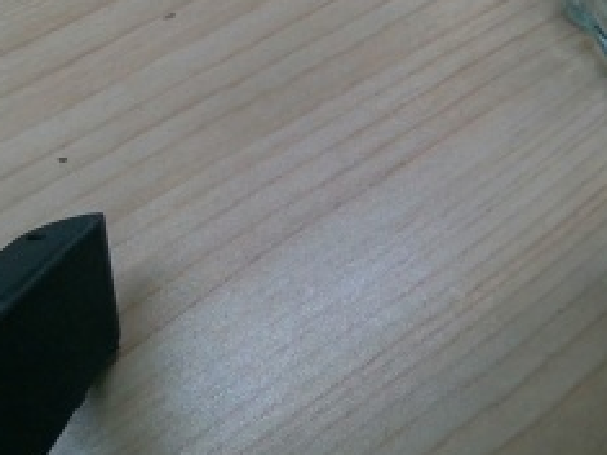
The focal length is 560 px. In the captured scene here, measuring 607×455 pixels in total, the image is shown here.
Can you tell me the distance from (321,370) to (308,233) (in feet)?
0.085

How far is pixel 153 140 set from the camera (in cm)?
11.9

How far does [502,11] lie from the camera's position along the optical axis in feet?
0.426

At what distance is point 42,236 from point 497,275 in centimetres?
7.8

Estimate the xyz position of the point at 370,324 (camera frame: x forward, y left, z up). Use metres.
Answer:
(0.103, -0.012, -0.018)

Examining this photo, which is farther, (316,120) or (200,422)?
(316,120)

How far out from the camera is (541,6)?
5.12 inches

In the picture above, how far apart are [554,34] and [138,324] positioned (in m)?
0.111

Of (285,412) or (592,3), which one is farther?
(592,3)

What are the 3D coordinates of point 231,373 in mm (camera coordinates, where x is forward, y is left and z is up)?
(100, 13, -26)

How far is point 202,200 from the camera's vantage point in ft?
0.372

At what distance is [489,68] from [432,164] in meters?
0.029

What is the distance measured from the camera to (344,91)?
0.401 feet

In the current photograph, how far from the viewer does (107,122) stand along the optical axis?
0.121 meters

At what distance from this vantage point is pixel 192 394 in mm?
99

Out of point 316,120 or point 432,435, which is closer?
point 432,435

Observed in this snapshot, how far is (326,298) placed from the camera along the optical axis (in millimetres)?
105

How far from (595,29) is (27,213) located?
5.20 inches

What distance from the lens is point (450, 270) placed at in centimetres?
10.6

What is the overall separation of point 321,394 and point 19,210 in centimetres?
7.0

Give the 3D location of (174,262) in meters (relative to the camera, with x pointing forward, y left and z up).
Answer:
(0.109, 0.025, -0.007)
